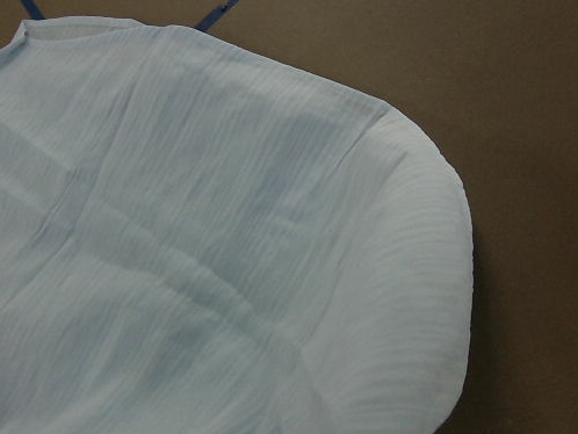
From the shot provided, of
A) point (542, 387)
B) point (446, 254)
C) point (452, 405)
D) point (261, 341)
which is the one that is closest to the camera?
point (452, 405)

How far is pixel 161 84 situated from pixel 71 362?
0.21 m

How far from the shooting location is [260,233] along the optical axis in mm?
359

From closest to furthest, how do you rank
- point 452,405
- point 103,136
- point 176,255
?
point 452,405
point 176,255
point 103,136

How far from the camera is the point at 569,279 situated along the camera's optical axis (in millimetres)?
305

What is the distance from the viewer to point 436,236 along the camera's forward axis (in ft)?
0.76

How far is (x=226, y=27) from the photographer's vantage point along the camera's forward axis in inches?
15.89

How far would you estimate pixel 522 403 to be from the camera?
0.30 meters

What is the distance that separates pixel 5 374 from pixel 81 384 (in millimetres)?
67

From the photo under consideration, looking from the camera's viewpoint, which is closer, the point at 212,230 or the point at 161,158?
the point at 212,230

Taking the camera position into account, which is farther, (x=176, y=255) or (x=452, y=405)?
(x=176, y=255)

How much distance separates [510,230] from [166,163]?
0.24 meters

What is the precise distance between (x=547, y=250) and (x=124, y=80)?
0.33 m

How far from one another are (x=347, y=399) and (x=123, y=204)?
10.49 inches

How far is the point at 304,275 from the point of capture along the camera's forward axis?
0.35 meters

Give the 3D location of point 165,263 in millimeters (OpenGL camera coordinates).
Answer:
(-86, -33, -375)

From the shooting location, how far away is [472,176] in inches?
13.00

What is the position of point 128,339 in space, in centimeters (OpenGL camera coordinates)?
(-11.1, -8.4, -37.3)

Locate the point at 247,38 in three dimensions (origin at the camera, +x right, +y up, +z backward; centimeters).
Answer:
(-3.1, 13.3, -39.6)

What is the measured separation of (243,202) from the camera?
0.36 meters

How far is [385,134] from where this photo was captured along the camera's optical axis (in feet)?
1.12

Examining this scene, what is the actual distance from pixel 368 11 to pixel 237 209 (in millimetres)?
166

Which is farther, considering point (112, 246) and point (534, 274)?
point (112, 246)
